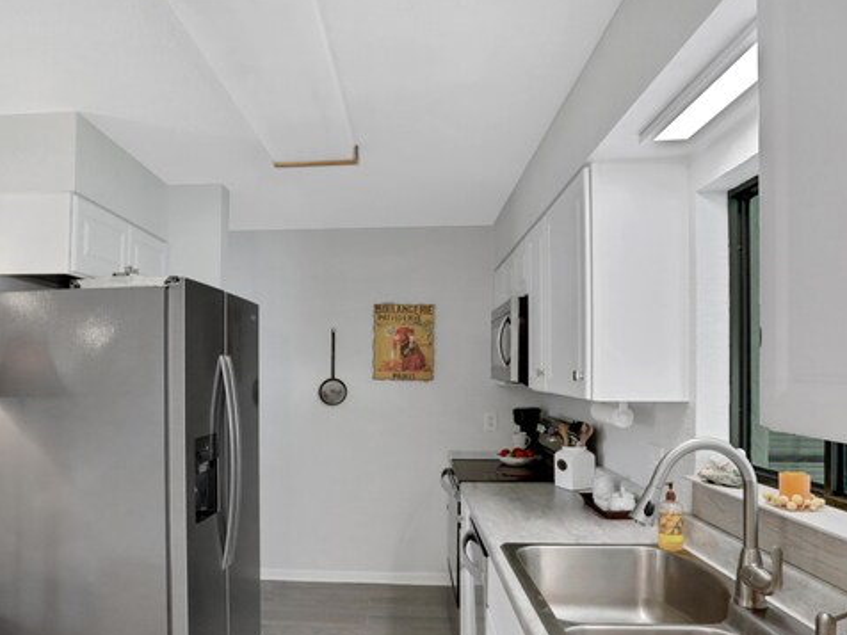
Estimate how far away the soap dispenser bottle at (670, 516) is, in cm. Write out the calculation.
Opposite edges: (671, 482), (670, 551)
Actual size: about 20.8 cm
Size in the image = sqrt((671 - 670)^2 + (551 - 482)^2) = 69 px
Focal length: about 530 px
Distance = focal length * actual size / size in the image = 530 * 20.8 / 69 = 159.8 cm
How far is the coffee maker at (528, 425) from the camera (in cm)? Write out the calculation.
Opposite edges: (527, 406), (527, 448)
Actual size: about 26.7 cm
Size in the image = 448 - 406 = 42 px
Distance = focal length * actual size / size in the image = 530 * 26.7 / 42 = 336.9 cm
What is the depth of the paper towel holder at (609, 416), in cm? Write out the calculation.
Opposite edges: (590, 415), (634, 416)
Actual size: about 16.6 cm
Size in the image = sqrt((634 - 590)^2 + (416 - 415)^2) = 44 px
Distance = focal length * actual size / size in the image = 530 * 16.6 / 44 = 200.0 cm
